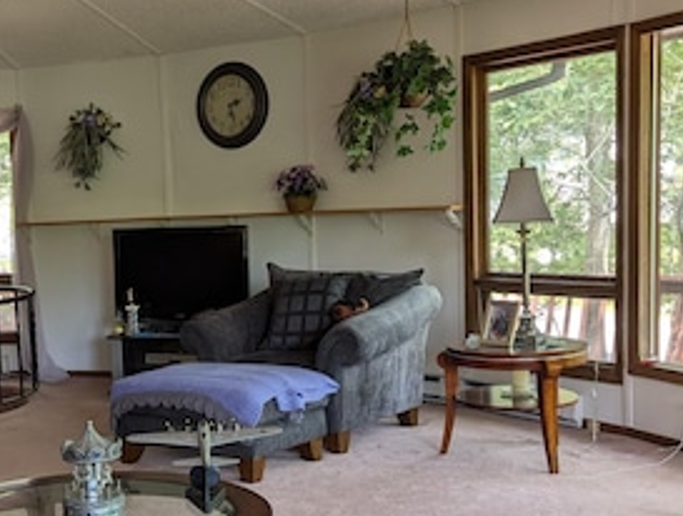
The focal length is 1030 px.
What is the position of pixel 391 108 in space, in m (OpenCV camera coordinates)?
(0.28, -0.87, 6.30)

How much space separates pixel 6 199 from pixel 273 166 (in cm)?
232

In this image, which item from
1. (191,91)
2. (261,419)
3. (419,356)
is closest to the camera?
(261,419)

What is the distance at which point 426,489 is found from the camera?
4441 millimetres

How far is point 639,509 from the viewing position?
420 cm

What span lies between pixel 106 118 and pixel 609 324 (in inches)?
152

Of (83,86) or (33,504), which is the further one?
(83,86)

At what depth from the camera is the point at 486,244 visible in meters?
6.36

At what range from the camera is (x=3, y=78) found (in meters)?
7.74

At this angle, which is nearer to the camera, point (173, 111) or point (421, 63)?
point (421, 63)

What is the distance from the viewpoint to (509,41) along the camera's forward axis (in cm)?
603

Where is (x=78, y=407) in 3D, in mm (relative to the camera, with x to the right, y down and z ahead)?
(-1671, 947, 6391)

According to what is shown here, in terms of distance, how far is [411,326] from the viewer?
546 cm

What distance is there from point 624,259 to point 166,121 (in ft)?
11.3

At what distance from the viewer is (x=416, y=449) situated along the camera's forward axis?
5.16 metres

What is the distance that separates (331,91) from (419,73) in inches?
33.3

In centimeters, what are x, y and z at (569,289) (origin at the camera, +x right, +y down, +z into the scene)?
(122, 18, 591)

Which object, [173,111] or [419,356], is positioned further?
[173,111]

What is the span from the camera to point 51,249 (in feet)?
25.4

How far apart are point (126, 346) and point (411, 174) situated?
83.0 inches

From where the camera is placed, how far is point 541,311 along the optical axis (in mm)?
6105

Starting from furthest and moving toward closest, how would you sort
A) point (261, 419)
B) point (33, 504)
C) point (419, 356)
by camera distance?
point (419, 356) > point (261, 419) > point (33, 504)

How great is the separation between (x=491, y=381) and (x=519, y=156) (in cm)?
130
